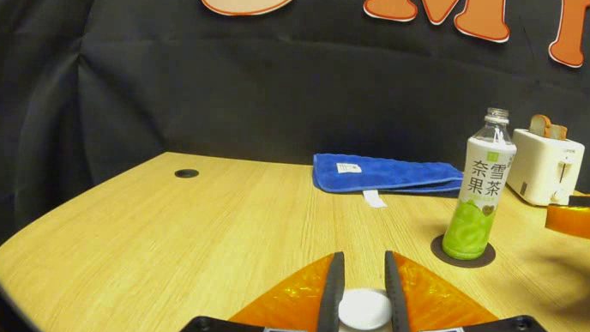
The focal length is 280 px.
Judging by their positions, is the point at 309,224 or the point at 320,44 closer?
the point at 309,224

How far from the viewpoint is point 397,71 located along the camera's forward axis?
1.812 ft

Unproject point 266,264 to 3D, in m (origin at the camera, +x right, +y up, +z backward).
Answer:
(-0.040, -0.136, -0.317)

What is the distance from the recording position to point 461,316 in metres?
0.076

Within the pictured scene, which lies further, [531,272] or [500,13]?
[500,13]

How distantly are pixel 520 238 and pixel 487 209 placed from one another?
0.513 feet

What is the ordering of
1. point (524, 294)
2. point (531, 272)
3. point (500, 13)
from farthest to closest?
point (500, 13) > point (531, 272) > point (524, 294)

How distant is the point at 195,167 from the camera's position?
2.088 feet

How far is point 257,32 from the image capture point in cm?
55.3

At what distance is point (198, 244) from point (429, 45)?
2.058ft

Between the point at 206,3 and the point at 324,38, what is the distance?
1.021 feet

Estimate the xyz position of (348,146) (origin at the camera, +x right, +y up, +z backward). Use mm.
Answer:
(131, 55, -661)

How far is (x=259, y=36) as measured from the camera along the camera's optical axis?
1.830ft

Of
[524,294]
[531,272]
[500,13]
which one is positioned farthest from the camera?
[500,13]

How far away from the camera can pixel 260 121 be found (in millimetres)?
657

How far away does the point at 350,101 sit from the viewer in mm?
606

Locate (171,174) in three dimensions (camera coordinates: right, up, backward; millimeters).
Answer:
(-283, -27, -578)

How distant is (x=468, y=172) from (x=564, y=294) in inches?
9.29

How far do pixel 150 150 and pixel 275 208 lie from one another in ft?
1.525

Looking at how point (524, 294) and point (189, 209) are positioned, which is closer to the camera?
point (524, 294)

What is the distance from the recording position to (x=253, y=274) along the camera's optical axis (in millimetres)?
295

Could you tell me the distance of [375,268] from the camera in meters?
0.307

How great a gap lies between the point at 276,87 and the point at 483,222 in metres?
0.523
